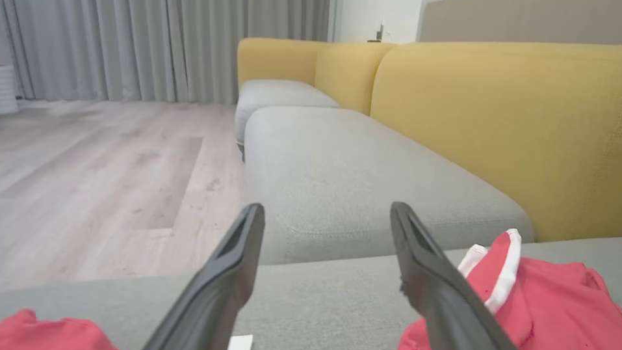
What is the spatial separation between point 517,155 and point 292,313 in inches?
27.05

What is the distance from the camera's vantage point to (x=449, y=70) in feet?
3.293

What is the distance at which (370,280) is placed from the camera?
1.157 ft

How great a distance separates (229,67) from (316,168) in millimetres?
3053

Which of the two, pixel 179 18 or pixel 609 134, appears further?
pixel 179 18

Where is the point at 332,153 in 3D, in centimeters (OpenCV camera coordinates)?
(5.7, -5.6, 82.0)

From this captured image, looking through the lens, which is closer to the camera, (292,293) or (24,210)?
(292,293)

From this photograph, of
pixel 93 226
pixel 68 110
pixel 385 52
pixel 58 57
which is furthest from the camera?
pixel 58 57

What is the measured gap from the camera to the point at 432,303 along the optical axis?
0.240 ft

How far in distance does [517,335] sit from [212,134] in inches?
89.99

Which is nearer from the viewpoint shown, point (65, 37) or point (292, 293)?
point (292, 293)

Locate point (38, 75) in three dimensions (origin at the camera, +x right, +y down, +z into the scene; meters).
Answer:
(-2.591, -0.949, 3.081)

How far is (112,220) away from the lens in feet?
3.795

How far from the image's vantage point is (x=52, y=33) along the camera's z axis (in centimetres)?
299.4

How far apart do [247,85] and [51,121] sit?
59.25 inches

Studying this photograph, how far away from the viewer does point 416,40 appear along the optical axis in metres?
1.747

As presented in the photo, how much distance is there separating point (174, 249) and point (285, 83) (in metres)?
1.659

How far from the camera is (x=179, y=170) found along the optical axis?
1.636 meters

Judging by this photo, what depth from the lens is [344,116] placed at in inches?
52.05

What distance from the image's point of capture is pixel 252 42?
278.2 cm

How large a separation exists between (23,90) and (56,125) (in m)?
1.291

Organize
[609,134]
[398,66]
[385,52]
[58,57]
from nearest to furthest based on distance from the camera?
[609,134], [398,66], [385,52], [58,57]

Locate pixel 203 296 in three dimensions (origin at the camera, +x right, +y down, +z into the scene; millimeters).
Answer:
(-23, 26, 66)
